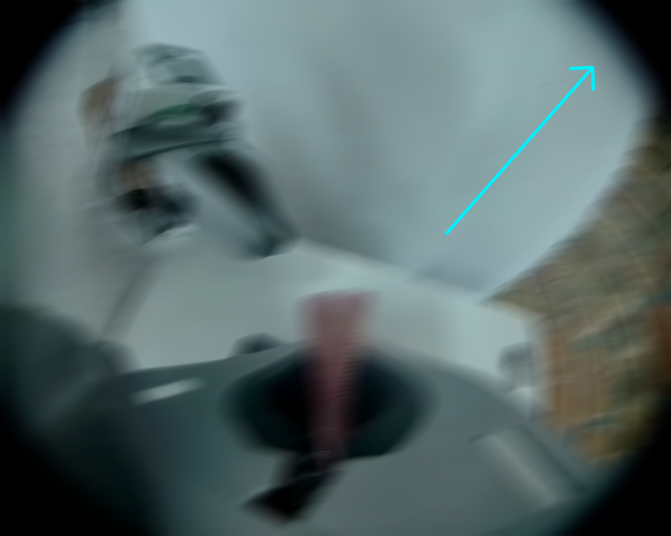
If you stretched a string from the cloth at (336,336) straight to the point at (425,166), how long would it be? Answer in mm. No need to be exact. approx 269 mm
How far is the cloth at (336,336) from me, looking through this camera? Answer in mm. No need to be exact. 72 mm.
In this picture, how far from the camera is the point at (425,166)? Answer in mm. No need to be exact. That's 207 mm.
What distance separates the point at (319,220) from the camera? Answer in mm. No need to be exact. Roughly 389 mm.
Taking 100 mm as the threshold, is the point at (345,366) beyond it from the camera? no
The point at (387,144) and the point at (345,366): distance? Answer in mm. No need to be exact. Roughly 291 mm.
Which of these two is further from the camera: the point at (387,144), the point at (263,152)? That's the point at (263,152).
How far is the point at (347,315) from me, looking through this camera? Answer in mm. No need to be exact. It's 74 mm away.
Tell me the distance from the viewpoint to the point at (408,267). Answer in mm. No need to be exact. Somewhere near 375 mm.
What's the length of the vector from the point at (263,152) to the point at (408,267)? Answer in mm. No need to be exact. 445 mm or so.
